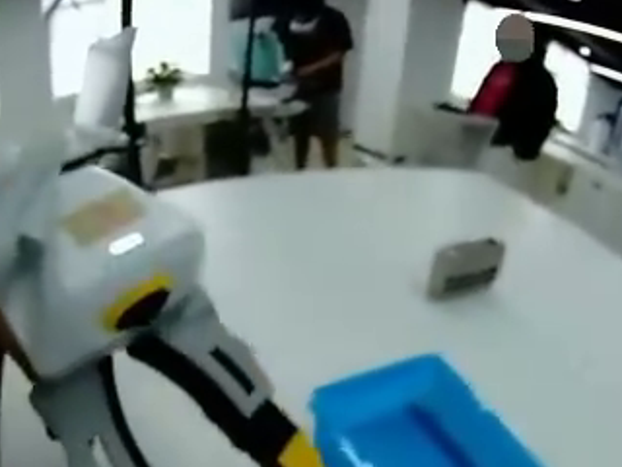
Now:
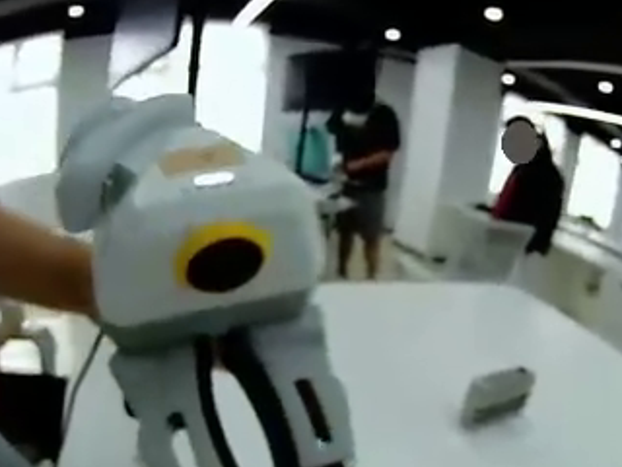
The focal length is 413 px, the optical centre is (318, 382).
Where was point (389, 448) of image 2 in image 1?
[350, 320]
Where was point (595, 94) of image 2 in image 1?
[564, 2]
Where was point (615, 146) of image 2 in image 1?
[584, 54]
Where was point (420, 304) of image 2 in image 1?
[379, 187]
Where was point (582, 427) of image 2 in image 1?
[558, 302]
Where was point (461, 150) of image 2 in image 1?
[421, 53]
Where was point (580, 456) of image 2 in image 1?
[558, 330]
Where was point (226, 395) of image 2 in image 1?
hidden
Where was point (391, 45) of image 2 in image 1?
out of view
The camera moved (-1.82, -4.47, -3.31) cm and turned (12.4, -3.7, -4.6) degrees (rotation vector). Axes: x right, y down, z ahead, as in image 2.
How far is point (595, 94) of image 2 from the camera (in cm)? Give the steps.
Match in image 1: (564, 2)
Lens distortion: too large to triangulate
Estimated depth ≈ 301.5 cm
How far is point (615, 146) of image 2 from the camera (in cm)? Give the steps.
Match in image 1: (584, 54)
Lens distortion: too large to triangulate
Estimated depth ≈ 401.1 cm
